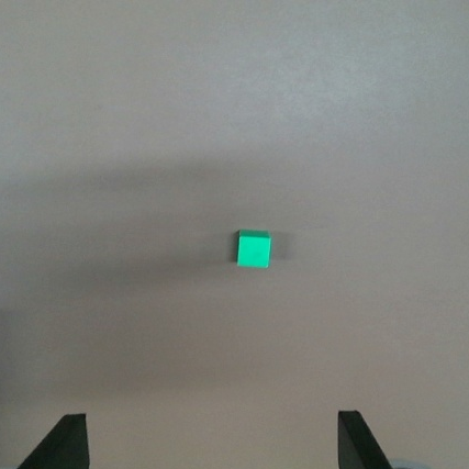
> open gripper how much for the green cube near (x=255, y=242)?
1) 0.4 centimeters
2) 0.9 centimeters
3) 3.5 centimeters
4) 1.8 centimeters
3
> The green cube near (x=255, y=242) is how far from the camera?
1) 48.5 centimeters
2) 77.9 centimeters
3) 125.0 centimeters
1
